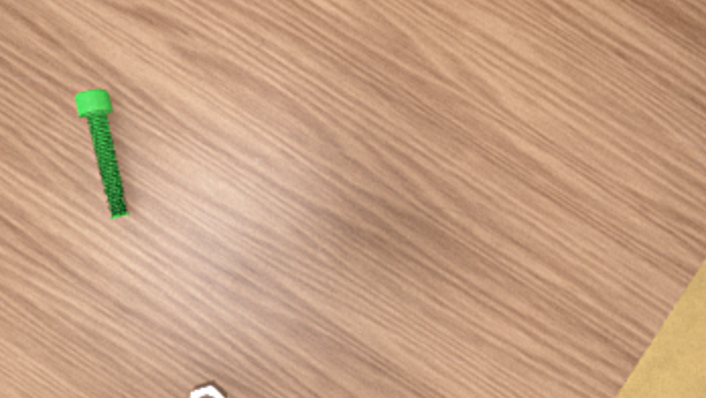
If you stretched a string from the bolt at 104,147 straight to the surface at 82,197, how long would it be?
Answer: 4 centimeters.
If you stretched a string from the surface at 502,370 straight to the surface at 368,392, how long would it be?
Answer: 8 centimeters.
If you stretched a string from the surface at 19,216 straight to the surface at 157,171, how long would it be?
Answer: 8 centimeters.
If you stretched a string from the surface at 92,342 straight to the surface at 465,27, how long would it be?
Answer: 28 centimeters.
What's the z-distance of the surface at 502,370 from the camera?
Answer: 32 centimeters.
